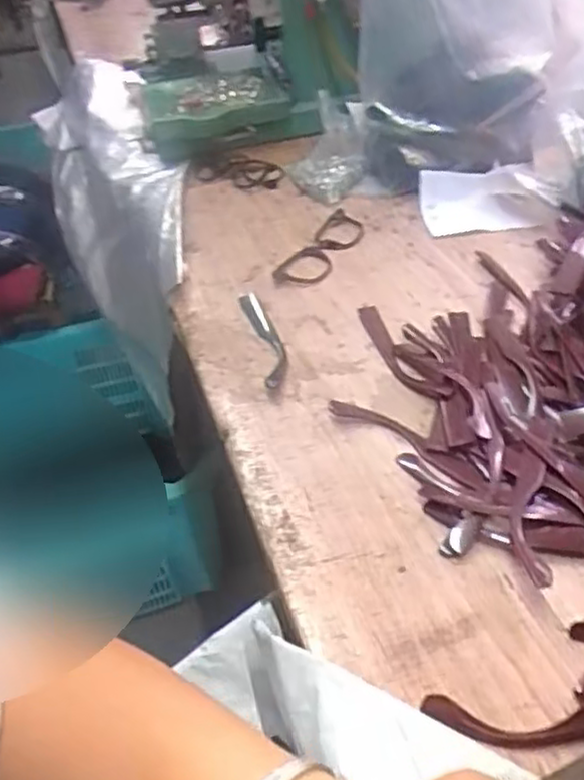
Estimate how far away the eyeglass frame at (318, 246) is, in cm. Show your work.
Endpoints: (278, 285), (349, 215)
Physical size ≈ 10.9 cm
Size in pixels = √((349 - 278)² + (285 - 215)²) = 100 px
Focal length ≈ 700 px
Distance = focal length × physical size / size in pixels = 700 × 10.9 / 100 = 76.3 cm
